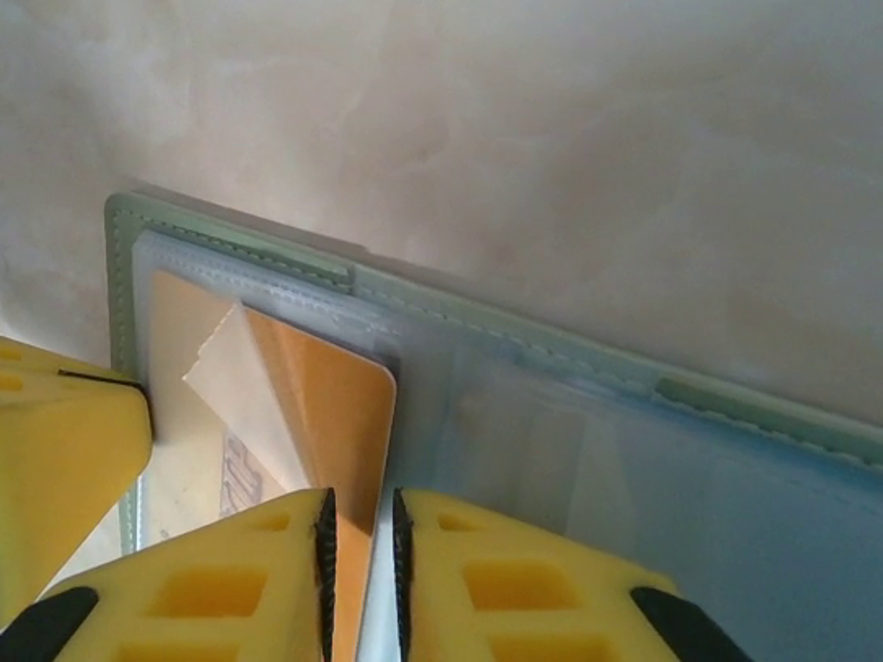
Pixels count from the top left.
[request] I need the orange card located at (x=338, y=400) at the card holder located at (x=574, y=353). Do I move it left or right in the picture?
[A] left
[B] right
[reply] [B]
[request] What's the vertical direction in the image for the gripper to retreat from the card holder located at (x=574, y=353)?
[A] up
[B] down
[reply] [B]
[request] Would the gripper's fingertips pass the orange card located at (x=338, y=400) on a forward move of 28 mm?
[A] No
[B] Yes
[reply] [B]
